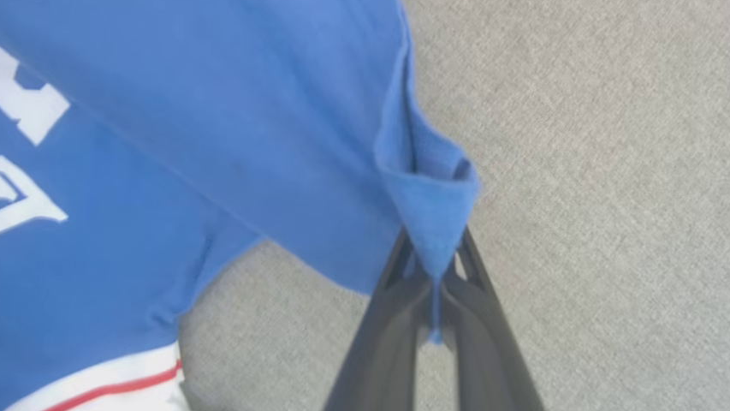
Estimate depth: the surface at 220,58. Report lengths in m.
Estimated at 0.197 m.
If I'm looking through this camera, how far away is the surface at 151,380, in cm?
Roughly 19.9 cm from the viewpoint.
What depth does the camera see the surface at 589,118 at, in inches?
Maybe 7.9 in.
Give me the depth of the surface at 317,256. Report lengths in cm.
The depth is 20.0 cm.
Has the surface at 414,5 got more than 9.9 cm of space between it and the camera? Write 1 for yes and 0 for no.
1
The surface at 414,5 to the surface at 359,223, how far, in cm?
Close to 11.1 cm.
